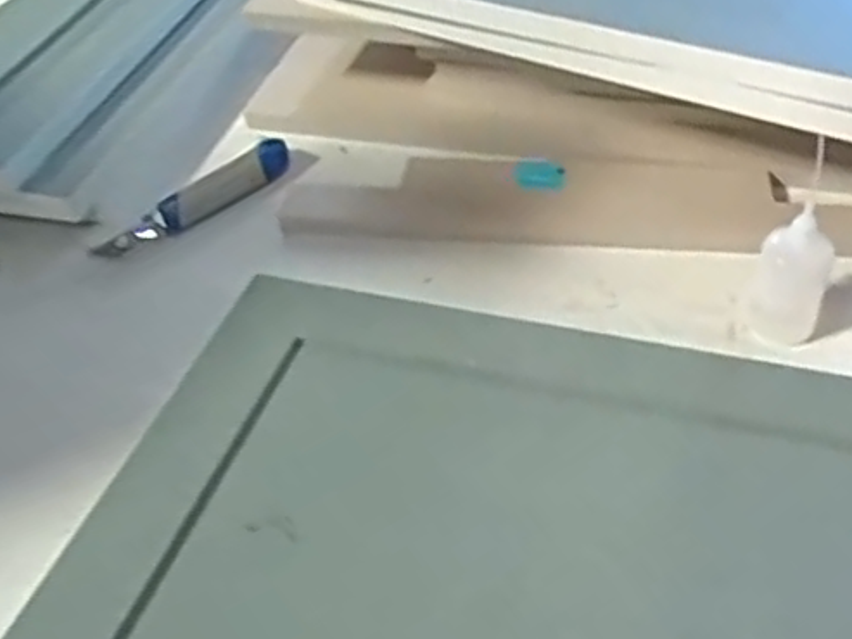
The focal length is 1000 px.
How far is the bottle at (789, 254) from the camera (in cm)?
70.5
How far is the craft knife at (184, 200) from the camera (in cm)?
83.6
